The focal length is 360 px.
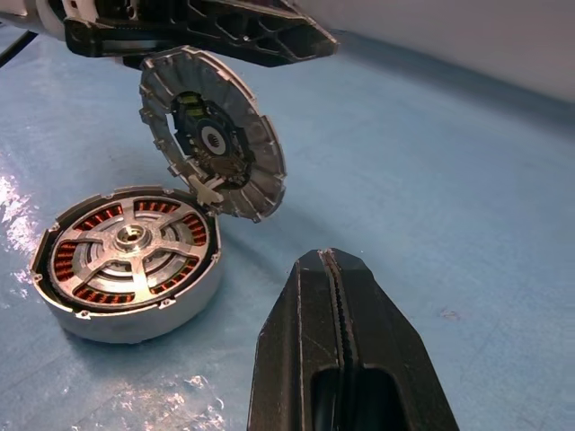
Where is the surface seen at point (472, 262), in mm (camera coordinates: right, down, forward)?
(130, 32, 243)

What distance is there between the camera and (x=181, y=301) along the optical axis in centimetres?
16.9

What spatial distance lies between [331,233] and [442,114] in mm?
265

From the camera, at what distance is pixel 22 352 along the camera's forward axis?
17.2 centimetres

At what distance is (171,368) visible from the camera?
171 millimetres

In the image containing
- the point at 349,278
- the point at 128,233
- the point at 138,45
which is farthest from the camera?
the point at 128,233

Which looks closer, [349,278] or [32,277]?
[349,278]

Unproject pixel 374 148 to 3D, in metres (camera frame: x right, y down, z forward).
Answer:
(0.090, -0.066, 0.350)

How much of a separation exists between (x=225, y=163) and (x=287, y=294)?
118 mm

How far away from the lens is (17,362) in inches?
6.63

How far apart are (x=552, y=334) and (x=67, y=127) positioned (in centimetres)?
41.8

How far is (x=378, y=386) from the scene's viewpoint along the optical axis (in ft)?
0.204

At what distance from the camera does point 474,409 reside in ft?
0.568

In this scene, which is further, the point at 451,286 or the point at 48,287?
the point at 451,286

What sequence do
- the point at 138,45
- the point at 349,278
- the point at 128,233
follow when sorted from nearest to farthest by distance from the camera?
the point at 349,278 < the point at 138,45 < the point at 128,233

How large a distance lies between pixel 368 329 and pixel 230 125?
0.122m

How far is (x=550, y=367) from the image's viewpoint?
192mm

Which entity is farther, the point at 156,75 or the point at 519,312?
the point at 519,312

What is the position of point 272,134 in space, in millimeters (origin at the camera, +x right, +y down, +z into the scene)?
(-4, -35, 153)

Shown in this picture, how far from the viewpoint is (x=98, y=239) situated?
18.7 cm

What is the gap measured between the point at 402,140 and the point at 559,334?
0.221 m

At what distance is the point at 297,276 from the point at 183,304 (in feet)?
0.348

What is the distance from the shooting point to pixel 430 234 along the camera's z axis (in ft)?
0.856
